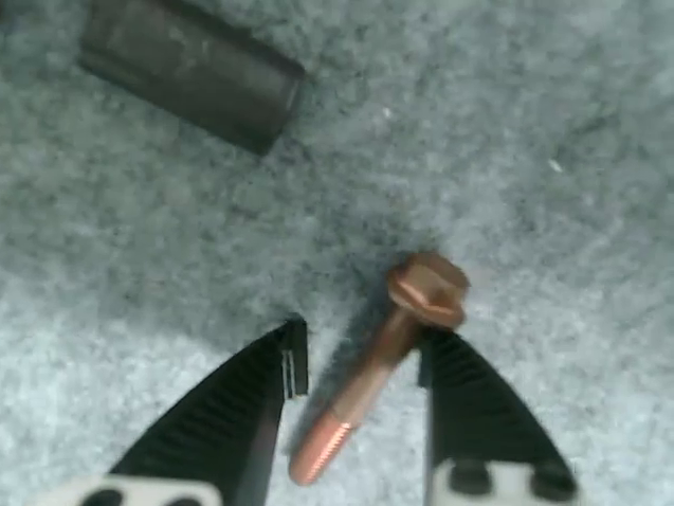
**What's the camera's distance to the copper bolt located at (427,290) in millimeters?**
104mm

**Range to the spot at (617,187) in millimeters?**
112mm

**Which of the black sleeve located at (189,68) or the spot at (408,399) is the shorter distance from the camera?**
the black sleeve located at (189,68)

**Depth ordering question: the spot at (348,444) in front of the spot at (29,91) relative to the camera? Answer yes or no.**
no

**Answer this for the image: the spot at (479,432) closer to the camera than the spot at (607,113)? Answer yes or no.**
yes

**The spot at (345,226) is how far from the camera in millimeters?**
109mm

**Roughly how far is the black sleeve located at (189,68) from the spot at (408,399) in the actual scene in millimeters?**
100mm

